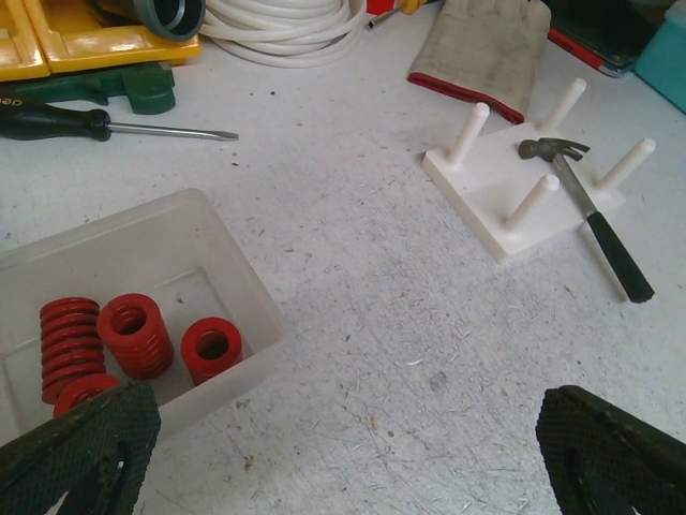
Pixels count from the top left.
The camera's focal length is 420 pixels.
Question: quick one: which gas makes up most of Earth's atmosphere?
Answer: Nitrogen

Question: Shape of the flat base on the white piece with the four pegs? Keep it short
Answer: Flat rectangular slab

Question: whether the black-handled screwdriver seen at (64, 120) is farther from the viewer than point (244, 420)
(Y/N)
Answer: Y.

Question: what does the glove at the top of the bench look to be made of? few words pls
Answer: Greyish leather or heavy fabric

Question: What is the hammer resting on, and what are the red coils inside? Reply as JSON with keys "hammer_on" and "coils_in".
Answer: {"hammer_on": "white pegged board", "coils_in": "translucent plastic bin"}

